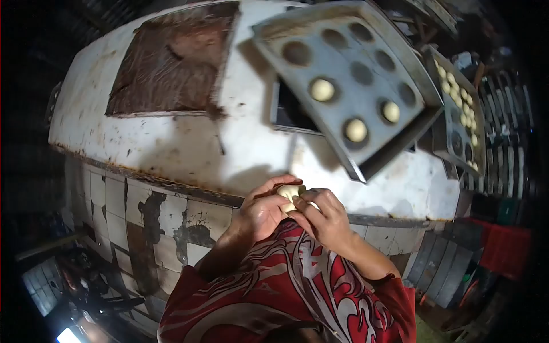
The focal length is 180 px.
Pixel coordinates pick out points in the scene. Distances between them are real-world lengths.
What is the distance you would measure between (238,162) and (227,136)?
0.072 m

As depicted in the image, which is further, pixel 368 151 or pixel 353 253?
pixel 368 151

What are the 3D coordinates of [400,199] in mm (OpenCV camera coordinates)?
(409, 88, 440)

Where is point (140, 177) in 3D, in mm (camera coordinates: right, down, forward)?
(-407, 16, 438)

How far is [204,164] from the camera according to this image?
0.428 m

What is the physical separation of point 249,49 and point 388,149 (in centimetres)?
50.5

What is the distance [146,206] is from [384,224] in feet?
5.765

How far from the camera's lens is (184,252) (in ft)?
4.294

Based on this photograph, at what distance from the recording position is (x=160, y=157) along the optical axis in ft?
1.419

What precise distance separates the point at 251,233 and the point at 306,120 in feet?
0.998

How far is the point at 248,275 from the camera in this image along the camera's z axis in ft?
0.827

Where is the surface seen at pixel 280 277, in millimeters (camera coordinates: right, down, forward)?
(16, 168, 245)

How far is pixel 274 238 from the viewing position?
401 mm

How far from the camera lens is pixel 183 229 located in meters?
1.305

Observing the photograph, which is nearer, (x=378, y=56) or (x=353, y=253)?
(x=353, y=253)

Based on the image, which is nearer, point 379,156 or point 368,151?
point 368,151

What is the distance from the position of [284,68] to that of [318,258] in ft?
1.375

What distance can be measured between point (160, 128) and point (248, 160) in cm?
28.2

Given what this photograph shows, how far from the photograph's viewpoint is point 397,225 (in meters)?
0.465

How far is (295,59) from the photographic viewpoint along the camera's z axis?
13.84 inches

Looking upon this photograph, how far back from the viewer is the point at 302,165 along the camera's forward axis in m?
0.443
